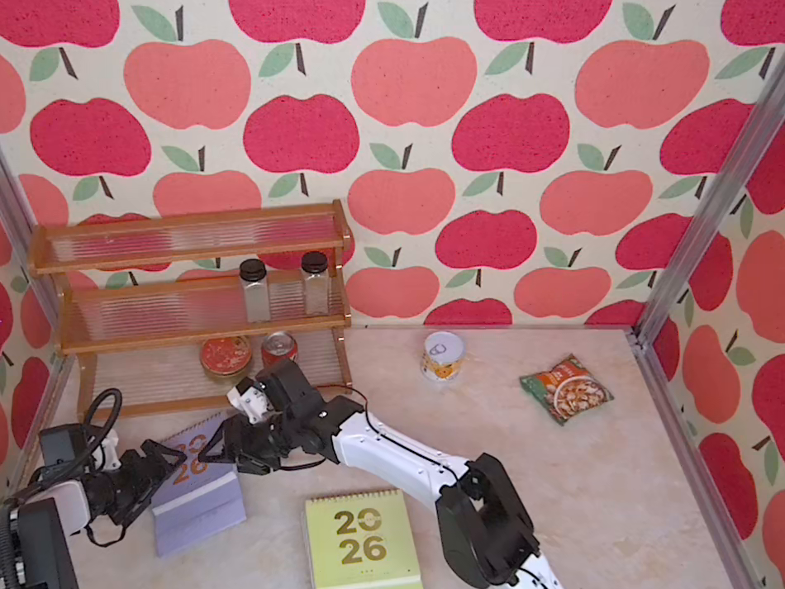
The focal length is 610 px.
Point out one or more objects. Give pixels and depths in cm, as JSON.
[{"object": "green orange snack packet", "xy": [564, 391], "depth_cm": 109.3}, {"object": "white yellow food can", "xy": [443, 350], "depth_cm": 111.3}]
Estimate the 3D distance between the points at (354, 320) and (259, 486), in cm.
42.3
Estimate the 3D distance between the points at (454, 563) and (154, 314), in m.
0.696
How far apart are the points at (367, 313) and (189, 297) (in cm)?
36.0
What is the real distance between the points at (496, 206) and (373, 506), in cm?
56.7
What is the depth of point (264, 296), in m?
0.985
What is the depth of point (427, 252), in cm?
114.4
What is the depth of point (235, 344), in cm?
113.1
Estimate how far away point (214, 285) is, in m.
1.169
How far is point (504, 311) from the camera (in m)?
1.242
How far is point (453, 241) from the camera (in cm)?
112.4
